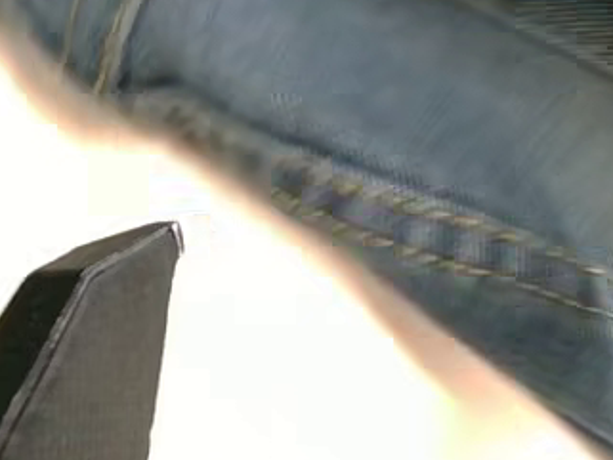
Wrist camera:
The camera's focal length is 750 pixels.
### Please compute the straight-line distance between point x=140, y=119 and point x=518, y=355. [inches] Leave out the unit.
3.2

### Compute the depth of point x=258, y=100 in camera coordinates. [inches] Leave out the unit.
5.2

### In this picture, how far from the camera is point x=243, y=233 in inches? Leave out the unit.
5.5

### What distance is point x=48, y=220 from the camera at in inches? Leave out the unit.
5.5

